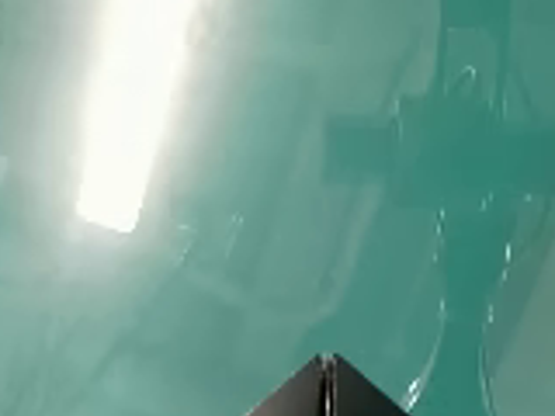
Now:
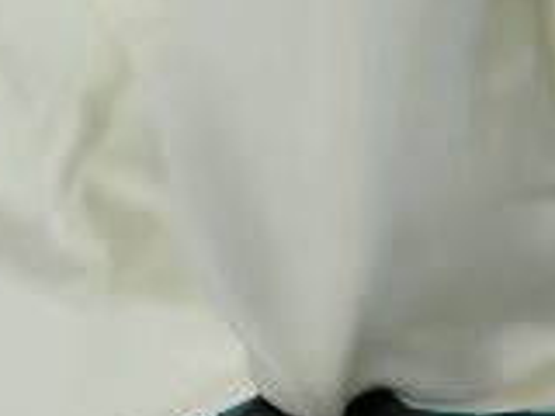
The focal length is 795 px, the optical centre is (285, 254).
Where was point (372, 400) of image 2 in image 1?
on the gripper
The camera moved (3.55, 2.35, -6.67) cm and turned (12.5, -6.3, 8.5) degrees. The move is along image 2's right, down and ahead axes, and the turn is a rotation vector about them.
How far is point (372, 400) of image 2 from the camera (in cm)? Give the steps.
In image 1: it moves with the camera, so can't triangulate
Depth by eye ~ 14.2 cm
